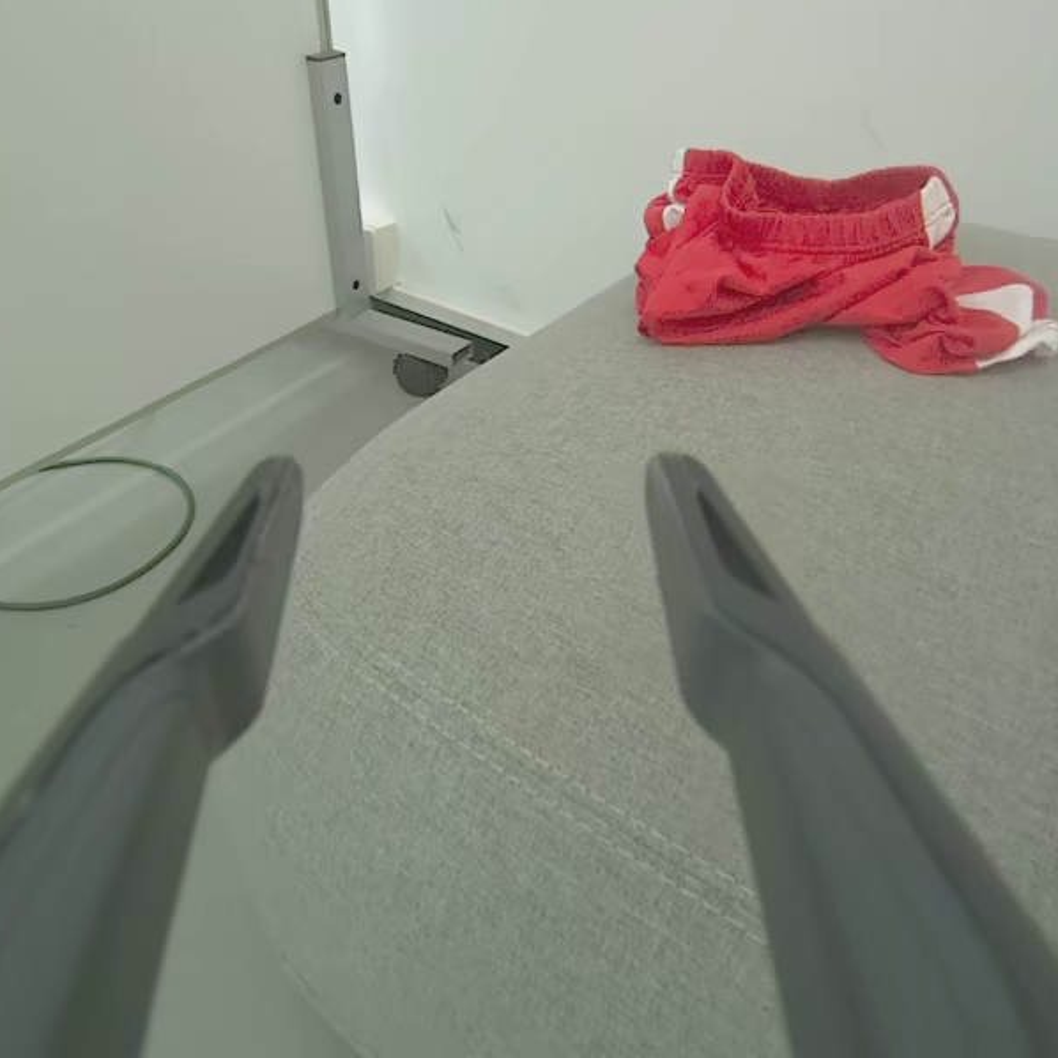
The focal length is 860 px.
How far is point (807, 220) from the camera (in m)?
0.39
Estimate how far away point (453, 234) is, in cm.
101.3
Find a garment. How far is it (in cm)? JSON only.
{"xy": [827, 268], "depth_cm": 38.2}
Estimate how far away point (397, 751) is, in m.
0.27
